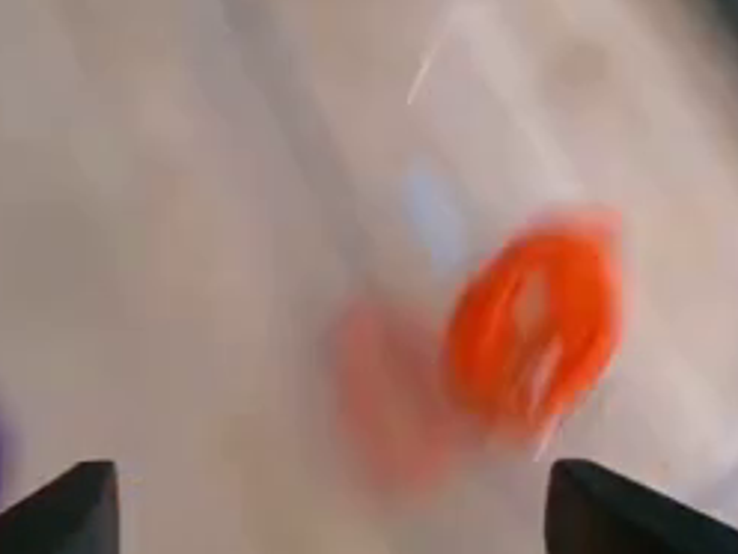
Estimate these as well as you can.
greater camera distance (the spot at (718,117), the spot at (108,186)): spot at (718,117)
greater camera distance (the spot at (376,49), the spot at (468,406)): spot at (376,49)
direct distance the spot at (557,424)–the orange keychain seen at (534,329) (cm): 3.3
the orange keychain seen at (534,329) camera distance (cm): 31.6
